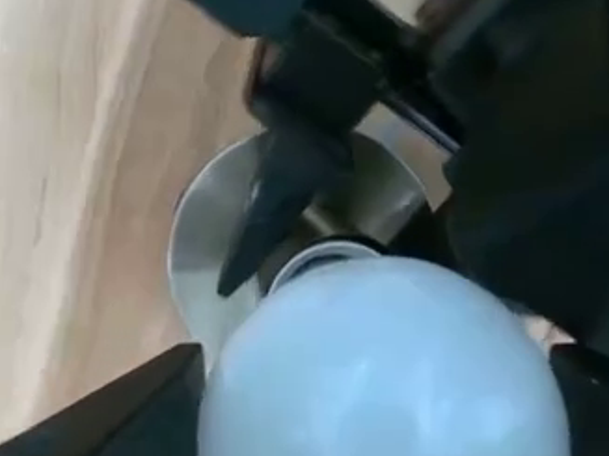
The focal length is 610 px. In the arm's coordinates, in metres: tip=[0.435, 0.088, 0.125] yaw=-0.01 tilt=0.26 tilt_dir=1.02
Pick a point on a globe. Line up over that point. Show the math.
Globe: at (375, 415)
Spot straight below the gripper: (385, 363)
Error right in the picture ≈ -0.008 m
Error up in the picture ≈ 0.003 m
Picture right, in the arm's axes = (cos(yaw), sin(yaw)) = (cos(-0.01), sin(-0.01)) = (1.000, -0.010)
Picture up, in the arm's axes = (-sin(yaw), cos(yaw)) = (0.010, 1.000)
Move = error right × picture right + error up × picture up = -0.008 × (1.000, -0.010) + 0.003 × (0.010, 1.000) = (-0.008, 0.003) m
New position = tip + move = (0.435, 0.088) + (-0.008, 0.003) = (0.427, 0.091) m
Length of the move = √((-0.008)² + 0.003²) = 0.009 m
Lined up already (within 0.02 m)? 0.009 < 0.02, so yes
